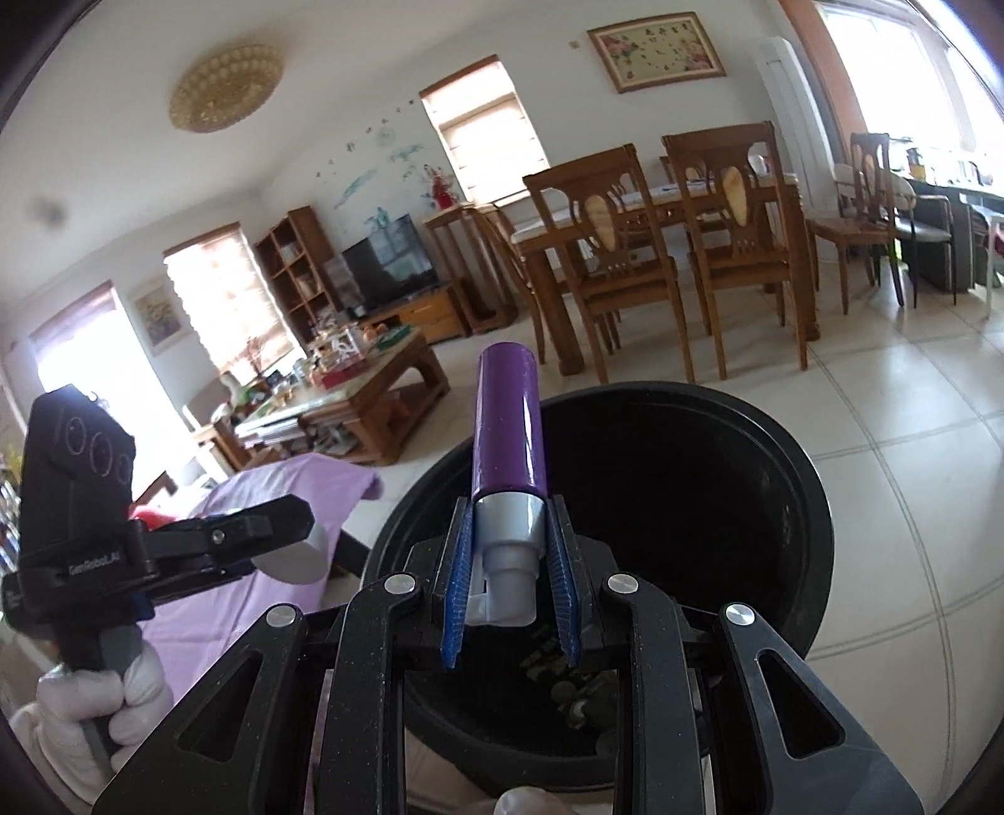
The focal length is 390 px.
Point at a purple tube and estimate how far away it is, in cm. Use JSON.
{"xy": [507, 425], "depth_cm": 14.1}
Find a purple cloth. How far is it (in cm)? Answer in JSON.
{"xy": [221, 609], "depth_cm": 26.4}
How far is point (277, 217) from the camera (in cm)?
375.9
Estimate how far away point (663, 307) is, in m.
2.317
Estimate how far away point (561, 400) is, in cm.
32.3
